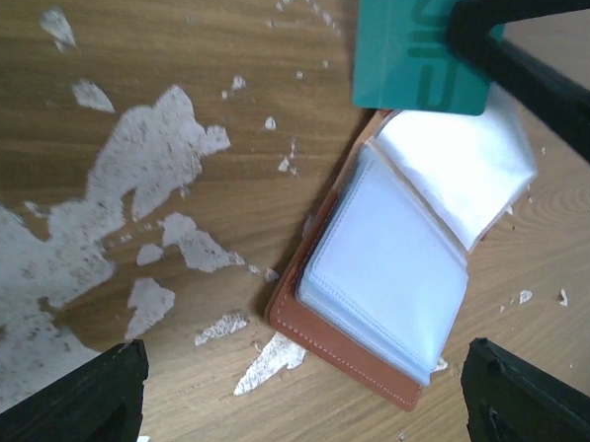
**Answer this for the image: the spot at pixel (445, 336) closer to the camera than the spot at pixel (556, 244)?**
yes

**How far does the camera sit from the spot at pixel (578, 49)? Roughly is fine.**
32cm

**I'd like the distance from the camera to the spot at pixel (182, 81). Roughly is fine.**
12cm

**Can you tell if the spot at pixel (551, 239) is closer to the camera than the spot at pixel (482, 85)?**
no

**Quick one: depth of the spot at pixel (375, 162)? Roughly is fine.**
17cm

